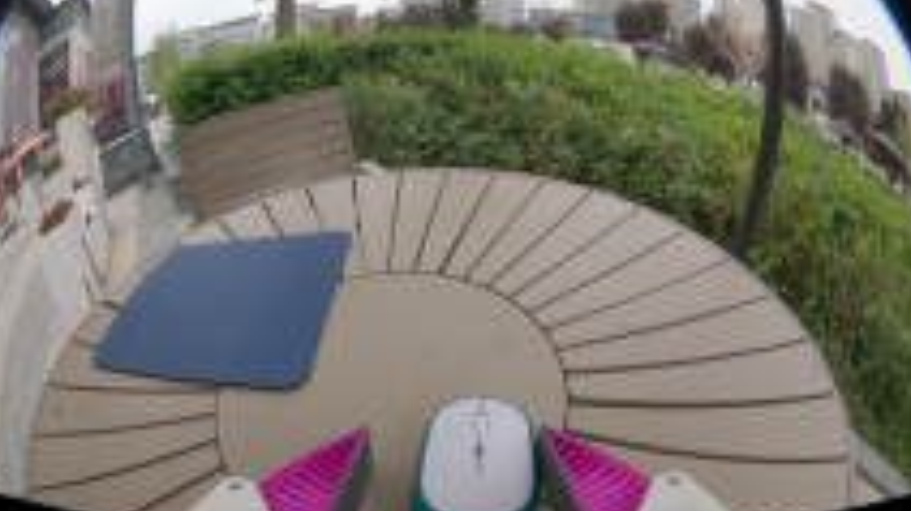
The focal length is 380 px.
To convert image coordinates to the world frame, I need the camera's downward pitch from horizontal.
32 deg
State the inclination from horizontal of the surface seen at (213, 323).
0 deg
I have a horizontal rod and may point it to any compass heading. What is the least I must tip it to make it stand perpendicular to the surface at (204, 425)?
90 deg
